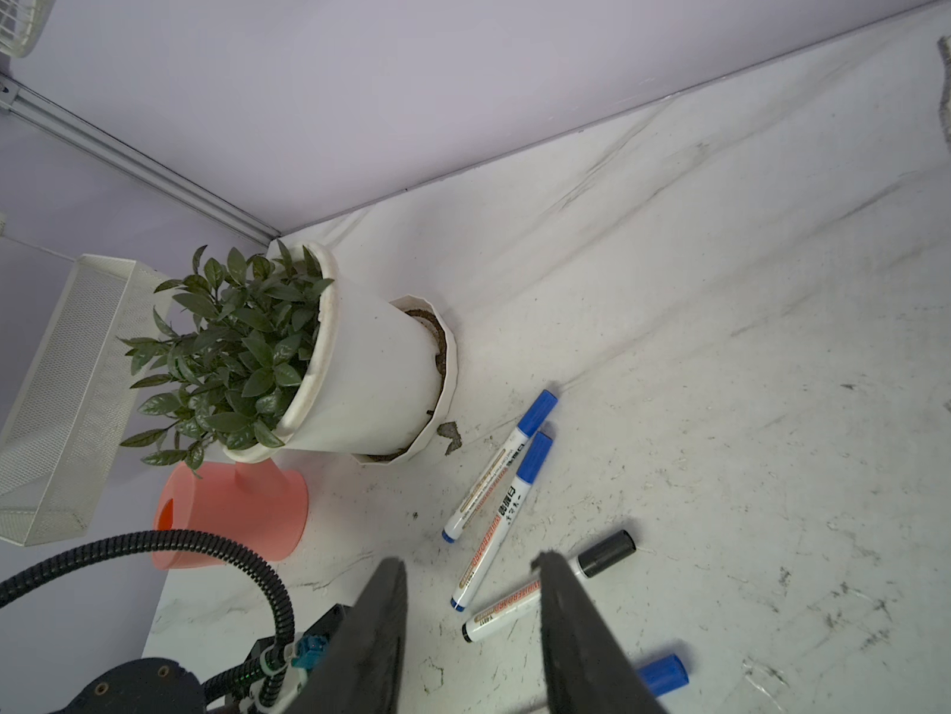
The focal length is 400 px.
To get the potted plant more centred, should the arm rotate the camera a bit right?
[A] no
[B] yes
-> A
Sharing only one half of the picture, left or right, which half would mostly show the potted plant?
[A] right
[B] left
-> B
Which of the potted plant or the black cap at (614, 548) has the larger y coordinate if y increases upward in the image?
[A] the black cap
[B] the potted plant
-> B
